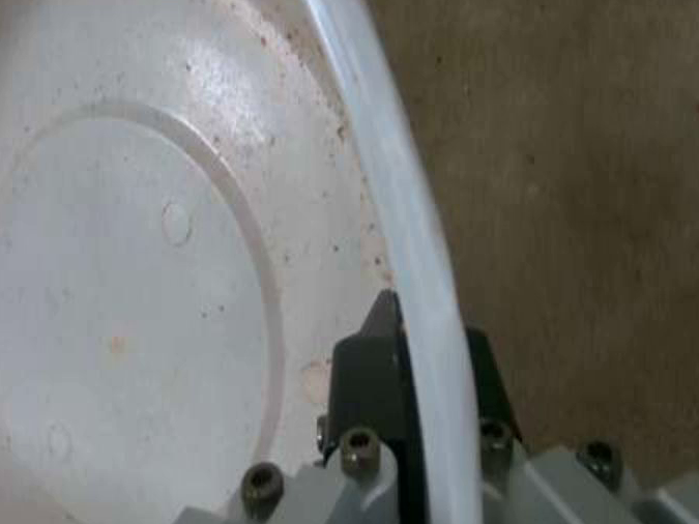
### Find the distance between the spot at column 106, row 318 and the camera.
189 millimetres

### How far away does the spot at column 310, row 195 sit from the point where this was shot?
168 millimetres

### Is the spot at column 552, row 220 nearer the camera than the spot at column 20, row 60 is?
No

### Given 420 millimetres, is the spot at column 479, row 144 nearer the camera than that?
No

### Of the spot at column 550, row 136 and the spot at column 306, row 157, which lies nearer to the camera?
The spot at column 306, row 157

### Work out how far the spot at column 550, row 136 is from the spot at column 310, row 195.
597 millimetres

